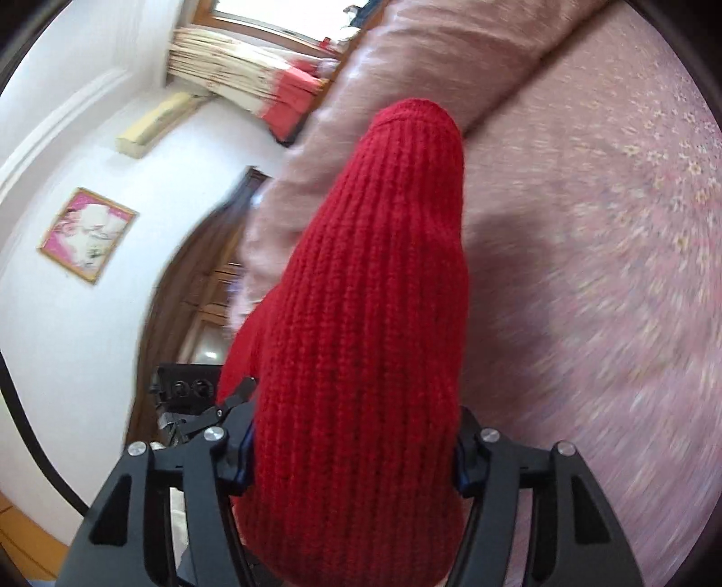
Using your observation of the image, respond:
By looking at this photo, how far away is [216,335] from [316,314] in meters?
1.44

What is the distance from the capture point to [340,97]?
0.27 meters

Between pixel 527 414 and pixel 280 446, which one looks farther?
pixel 527 414

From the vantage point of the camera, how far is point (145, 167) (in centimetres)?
143.0

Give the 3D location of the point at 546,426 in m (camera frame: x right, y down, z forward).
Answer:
(0.105, 0.062, 0.109)

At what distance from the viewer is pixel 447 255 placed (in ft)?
0.32

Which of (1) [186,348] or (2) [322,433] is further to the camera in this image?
(1) [186,348]

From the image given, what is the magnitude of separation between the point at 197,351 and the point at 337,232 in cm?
145.1

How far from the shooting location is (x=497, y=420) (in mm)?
139

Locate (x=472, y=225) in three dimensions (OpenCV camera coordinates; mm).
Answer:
(112, -77, 226)

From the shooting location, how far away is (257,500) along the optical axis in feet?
0.23

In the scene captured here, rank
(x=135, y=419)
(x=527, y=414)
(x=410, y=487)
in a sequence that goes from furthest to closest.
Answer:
(x=135, y=419), (x=527, y=414), (x=410, y=487)

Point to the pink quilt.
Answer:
(423, 59)

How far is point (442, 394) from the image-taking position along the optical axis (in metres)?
0.08

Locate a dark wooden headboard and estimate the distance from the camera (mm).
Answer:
(189,288), 1401 mm

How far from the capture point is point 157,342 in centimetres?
122.6

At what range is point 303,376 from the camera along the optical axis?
0.08 meters

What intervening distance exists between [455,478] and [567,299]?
0.400 ft

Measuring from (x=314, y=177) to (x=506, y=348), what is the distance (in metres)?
0.31
